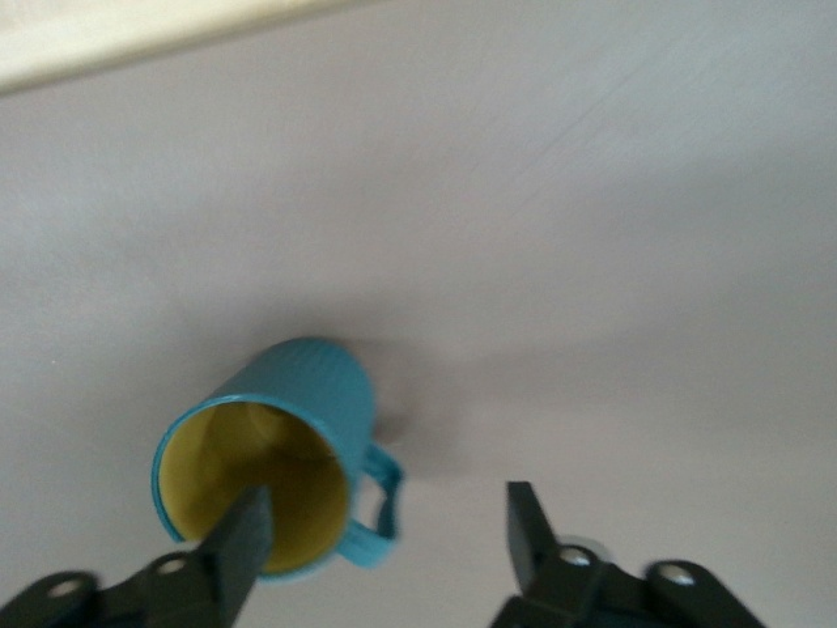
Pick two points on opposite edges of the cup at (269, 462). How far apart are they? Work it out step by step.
True size ≈ 8.4 cm
Edges: (238, 375), (308, 573)
Size in pixels = sqrt((308 - 238)^2 + (573 - 375)^2) = 210 px
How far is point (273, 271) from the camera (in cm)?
27.9
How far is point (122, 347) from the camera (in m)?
0.293
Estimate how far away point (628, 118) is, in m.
0.258
